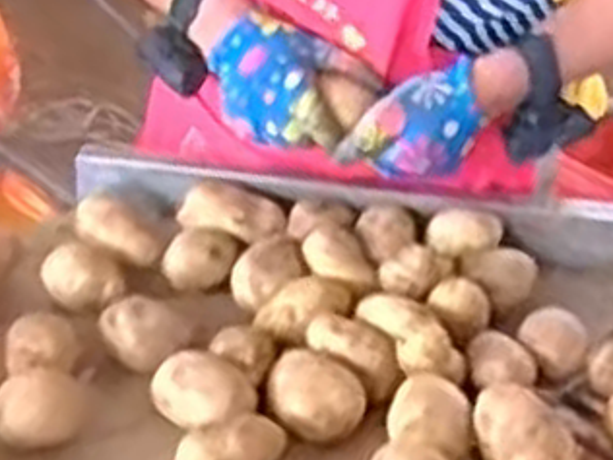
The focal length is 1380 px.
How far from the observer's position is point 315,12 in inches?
44.41

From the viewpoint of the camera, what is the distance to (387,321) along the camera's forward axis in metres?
1.06

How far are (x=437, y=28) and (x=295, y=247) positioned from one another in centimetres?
21.3

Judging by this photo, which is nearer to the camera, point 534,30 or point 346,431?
point 346,431

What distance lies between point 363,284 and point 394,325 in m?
0.08

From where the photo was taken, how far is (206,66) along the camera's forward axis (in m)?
1.17

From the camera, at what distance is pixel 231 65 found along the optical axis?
111.4cm

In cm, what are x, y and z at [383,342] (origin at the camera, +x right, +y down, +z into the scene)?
(5.7, 8.4, 104.2)

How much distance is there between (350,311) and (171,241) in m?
0.17

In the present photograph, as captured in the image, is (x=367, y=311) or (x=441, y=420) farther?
(x=367, y=311)

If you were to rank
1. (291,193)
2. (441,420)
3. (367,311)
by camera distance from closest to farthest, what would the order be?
(441,420) → (367,311) → (291,193)

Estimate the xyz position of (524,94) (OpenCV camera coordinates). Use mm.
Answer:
(172, -108, 1113)

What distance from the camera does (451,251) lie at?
1150mm

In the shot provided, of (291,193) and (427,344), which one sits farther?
(291,193)

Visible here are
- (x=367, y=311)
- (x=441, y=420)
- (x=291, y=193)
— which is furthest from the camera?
(x=291, y=193)

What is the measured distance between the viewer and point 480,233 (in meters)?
1.16

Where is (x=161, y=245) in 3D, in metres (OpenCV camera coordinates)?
(-0.123, 0.013, 1.167)

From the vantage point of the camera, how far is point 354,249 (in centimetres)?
115.0

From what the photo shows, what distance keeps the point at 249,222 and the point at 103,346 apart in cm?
17.7

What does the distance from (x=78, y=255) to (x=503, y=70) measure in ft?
1.21

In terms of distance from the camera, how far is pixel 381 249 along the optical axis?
115.8cm

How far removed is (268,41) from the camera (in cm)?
110.5

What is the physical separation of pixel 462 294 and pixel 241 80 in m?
0.24
